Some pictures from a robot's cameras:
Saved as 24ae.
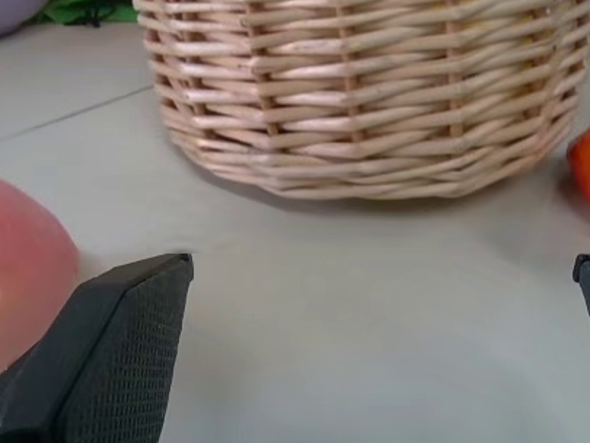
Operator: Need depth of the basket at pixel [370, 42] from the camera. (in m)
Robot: Approximately 0.182 meters
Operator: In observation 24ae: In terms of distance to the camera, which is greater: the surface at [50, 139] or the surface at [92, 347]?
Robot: The surface at [50, 139]
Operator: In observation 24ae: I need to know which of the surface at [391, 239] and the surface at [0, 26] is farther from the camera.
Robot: The surface at [0, 26]
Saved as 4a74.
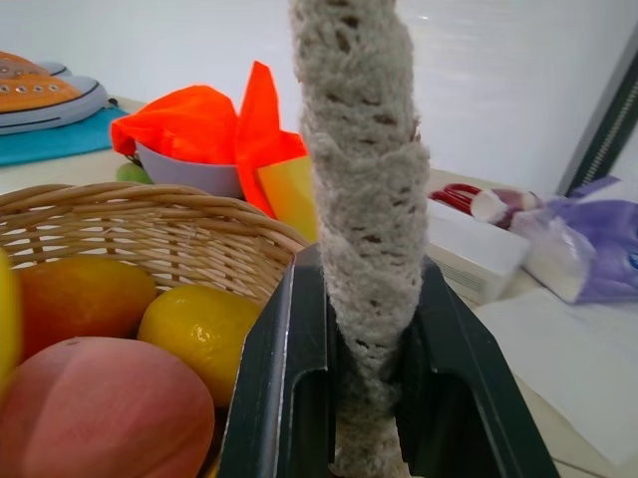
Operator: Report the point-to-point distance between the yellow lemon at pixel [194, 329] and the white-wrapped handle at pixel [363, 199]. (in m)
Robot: Approximately 0.147 meters
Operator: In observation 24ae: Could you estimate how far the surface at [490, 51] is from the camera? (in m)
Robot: Approximately 0.186 meters
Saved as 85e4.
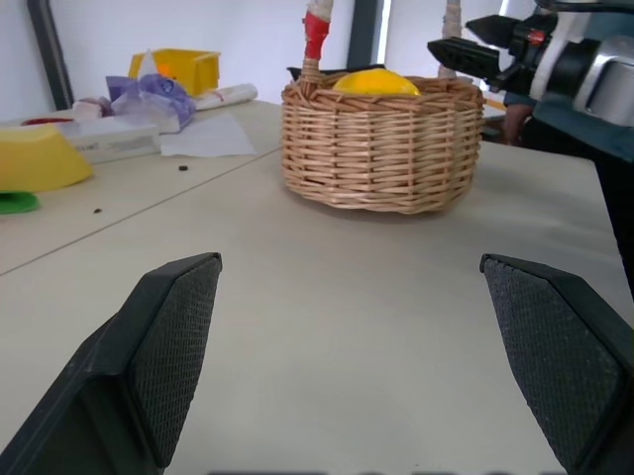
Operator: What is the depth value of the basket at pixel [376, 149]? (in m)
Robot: Approximately 0.327 meters
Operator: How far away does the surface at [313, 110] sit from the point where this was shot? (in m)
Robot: Approximately 0.335 meters
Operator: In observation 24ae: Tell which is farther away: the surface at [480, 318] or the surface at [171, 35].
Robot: The surface at [171, 35]
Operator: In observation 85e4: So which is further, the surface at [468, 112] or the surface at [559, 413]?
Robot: The surface at [468, 112]
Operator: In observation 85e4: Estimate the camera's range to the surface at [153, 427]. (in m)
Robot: Approximately 0.065 meters
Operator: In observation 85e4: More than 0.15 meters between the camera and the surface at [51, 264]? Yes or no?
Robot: Yes
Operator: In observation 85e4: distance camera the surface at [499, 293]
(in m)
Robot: Approximately 0.094 meters
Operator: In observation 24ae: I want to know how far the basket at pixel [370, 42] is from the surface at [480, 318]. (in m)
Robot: Approximately 0.094 meters
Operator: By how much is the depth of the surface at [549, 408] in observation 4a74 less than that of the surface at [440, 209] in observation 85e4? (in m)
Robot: 0.152 meters
